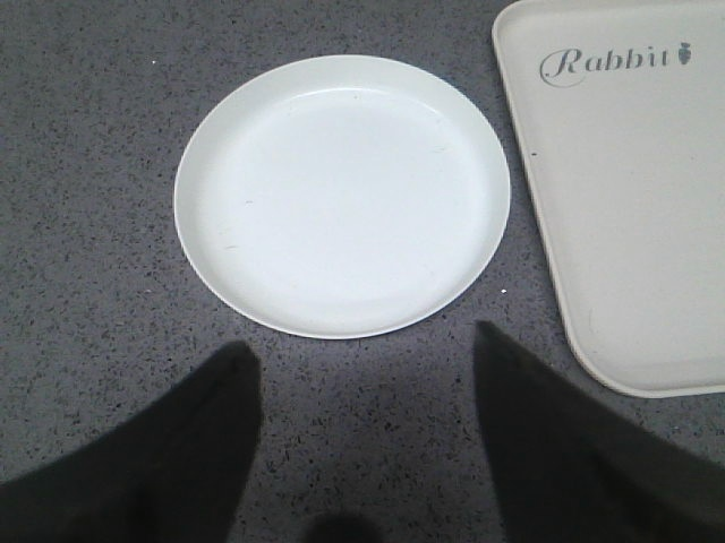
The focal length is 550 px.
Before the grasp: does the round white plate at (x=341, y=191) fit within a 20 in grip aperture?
yes
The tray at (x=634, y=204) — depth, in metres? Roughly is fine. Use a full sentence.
The camera sees the tray at (x=634, y=204) at a depth of 0.31 m.
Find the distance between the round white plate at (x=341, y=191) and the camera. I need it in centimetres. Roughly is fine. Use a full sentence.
The range from the camera to the round white plate at (x=341, y=191) is 33 cm.
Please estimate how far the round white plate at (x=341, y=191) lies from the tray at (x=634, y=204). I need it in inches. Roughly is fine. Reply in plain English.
Straight-line distance, the round white plate at (x=341, y=191) to the tray at (x=634, y=204): 7 in.
